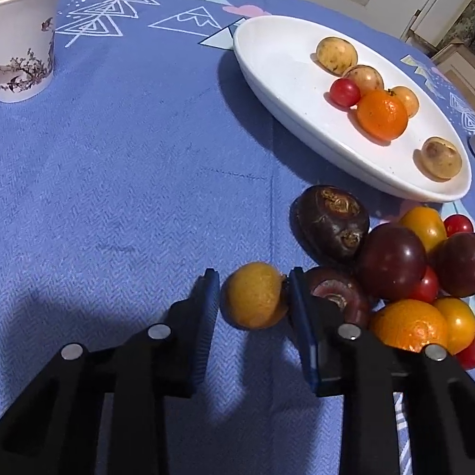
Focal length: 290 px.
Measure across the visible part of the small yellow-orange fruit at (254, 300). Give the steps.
Physical size ≈ 3.0 cm
Edges: (252, 262), (256, 330)
Apparent size = √((256 - 252)² + (330 - 262)²) = 68 px
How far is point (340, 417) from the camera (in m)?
0.110
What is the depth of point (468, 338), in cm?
12.0
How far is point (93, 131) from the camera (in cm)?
15.5
